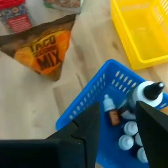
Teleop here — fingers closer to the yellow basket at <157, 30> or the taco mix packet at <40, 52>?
the taco mix packet
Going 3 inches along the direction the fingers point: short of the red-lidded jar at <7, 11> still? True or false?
true
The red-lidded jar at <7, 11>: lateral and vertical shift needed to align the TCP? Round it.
6 inches to the left, then 3 inches up
